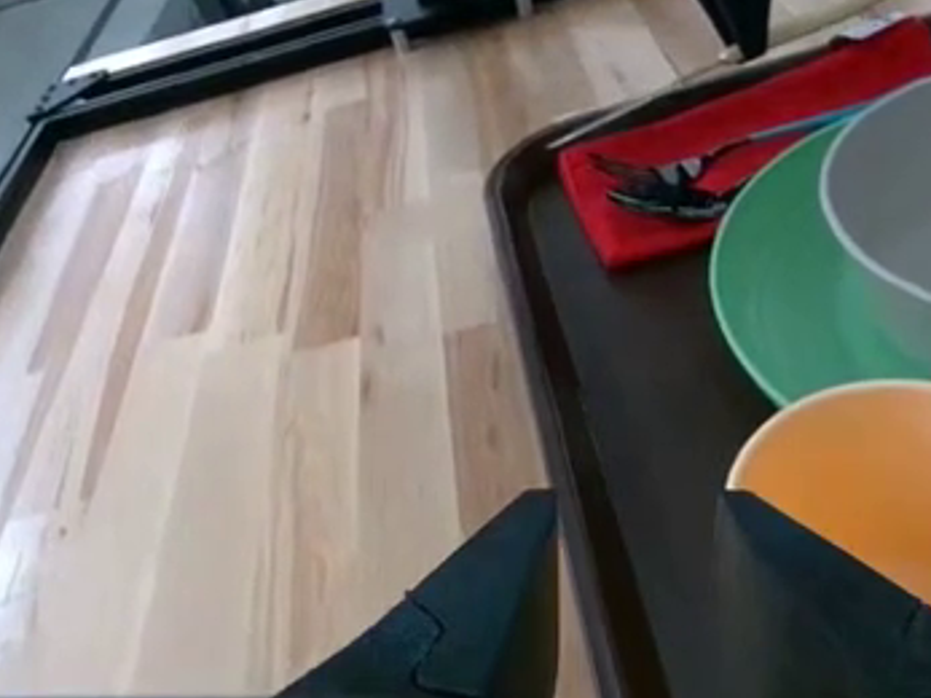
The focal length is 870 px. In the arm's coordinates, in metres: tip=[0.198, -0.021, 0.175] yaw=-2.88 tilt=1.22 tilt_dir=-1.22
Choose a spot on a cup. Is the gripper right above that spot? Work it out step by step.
Cup: at (905, 468)
Going straight down, the gripper lands: below the image
Gap right in the image: about 0.063 m
Gap up in the image: about 0.102 m
Image right, in the arm's axes = (cos(yaw), sin(yaw)) = (cos(-2.88), sin(-2.88)) = (-0.966, -0.259)
Image up, in the arm's axes = (-sin(yaw), cos(yaw)) = (0.259, -0.966)
Move = gap right * image right + gap up * image up = 0.063 * (-0.966, -0.259) + 0.102 * (0.259, -0.966) = (-0.034, -0.115) m
Goal = tip + move = (0.198, -0.021) + (-0.034, -0.115) = (0.164, -0.136) m
Distance to move = sqrt((-0.034)^2 + (-0.115)^2) = 0.120 m
Lined up (within 0.02 m)? 0.120 >= 0.02, so no
